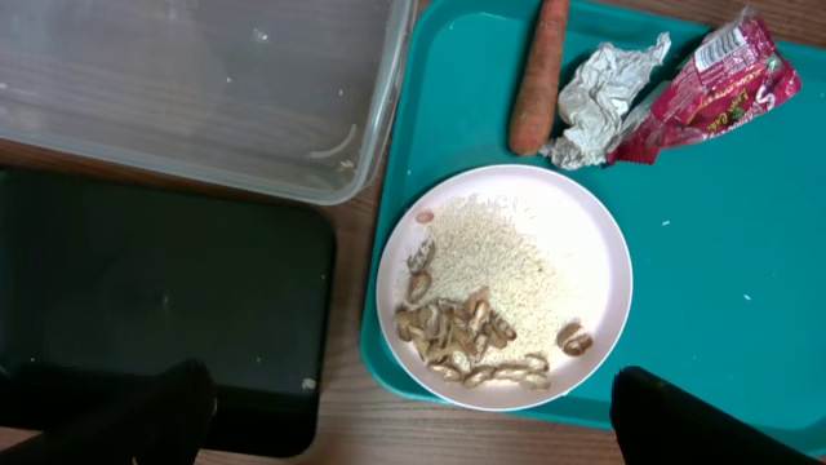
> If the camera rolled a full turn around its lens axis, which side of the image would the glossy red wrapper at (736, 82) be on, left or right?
right
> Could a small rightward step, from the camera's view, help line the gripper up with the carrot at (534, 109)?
yes
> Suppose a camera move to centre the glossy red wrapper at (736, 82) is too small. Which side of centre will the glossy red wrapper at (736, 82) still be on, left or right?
right
